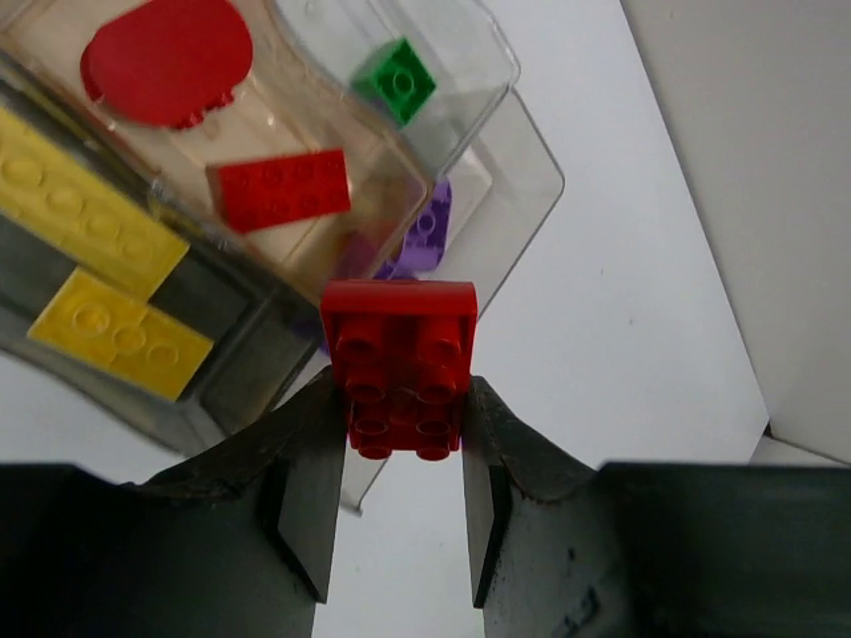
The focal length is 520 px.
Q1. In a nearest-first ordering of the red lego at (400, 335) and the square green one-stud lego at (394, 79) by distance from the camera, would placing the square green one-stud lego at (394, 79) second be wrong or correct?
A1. Correct

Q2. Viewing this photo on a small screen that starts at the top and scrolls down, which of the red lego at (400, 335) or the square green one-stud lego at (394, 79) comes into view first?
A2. The square green one-stud lego

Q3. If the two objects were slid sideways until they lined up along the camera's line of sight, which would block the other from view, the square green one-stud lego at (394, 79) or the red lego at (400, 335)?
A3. The red lego

